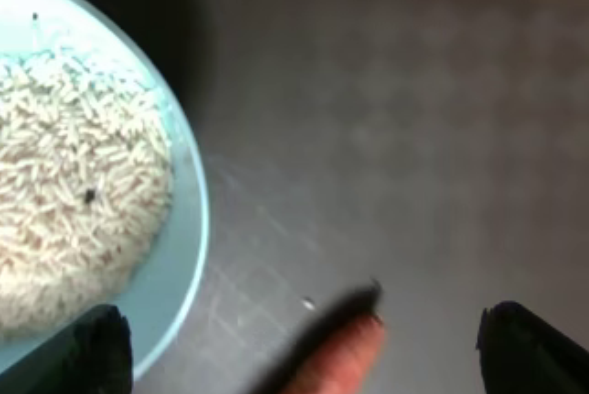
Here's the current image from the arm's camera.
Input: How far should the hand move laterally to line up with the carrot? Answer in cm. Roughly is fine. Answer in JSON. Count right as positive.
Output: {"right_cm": 1}
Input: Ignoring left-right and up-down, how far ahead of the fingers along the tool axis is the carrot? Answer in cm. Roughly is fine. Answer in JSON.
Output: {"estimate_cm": 7}
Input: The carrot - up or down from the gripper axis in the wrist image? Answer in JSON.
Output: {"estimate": "down"}
